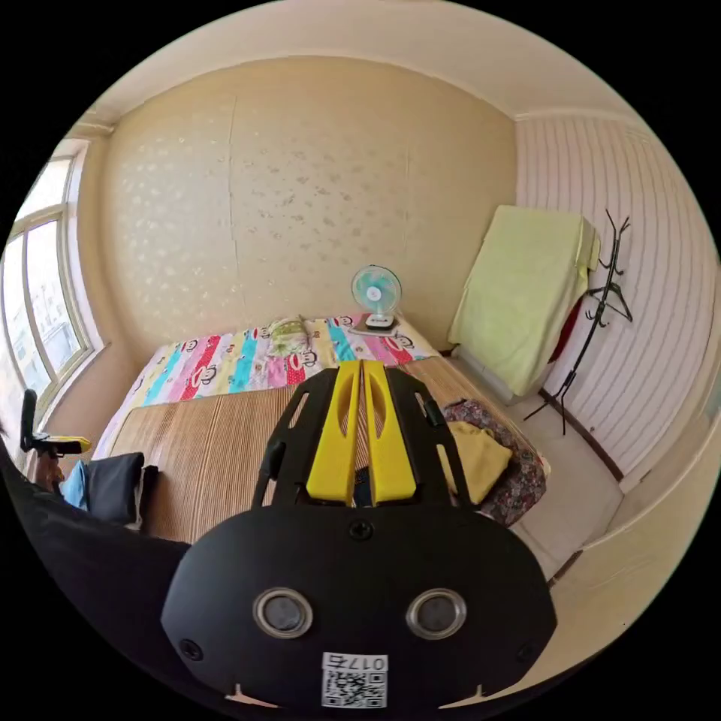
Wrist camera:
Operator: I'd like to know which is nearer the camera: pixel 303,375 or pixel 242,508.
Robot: pixel 242,508
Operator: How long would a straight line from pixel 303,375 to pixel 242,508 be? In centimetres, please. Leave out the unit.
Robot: 57.8
